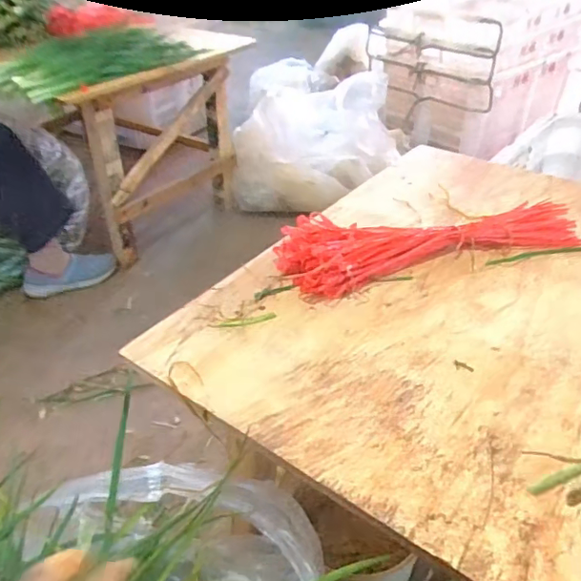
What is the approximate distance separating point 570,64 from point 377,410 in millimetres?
1913

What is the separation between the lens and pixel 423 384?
1.518ft

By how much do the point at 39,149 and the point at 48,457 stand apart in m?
0.76

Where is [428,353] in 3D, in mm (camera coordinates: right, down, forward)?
(125, 57, 495)

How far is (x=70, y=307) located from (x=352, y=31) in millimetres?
1595

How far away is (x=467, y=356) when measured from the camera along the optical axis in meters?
0.49

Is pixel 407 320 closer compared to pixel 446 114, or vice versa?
pixel 407 320

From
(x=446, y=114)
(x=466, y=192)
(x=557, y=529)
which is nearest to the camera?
(x=557, y=529)

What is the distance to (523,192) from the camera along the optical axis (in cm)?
73.9

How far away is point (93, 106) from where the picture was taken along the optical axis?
1.18 metres

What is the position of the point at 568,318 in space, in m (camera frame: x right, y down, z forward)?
(0.268, 0.027, 0.533)

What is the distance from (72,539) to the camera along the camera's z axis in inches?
18.12

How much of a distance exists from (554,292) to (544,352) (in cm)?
9.5

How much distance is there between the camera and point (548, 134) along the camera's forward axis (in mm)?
1137

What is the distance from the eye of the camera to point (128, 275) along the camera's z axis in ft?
4.82

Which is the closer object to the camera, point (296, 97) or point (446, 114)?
point (296, 97)

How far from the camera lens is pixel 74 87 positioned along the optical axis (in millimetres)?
1134

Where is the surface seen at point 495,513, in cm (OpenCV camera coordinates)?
(13.9, 15.2, 37.0)

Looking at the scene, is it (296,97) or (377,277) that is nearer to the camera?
(377,277)

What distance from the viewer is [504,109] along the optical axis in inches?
68.78

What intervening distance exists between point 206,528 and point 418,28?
5.437 feet

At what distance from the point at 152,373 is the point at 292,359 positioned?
12.5 centimetres

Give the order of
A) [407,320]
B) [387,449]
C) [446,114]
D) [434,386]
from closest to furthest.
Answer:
[387,449] < [434,386] < [407,320] < [446,114]
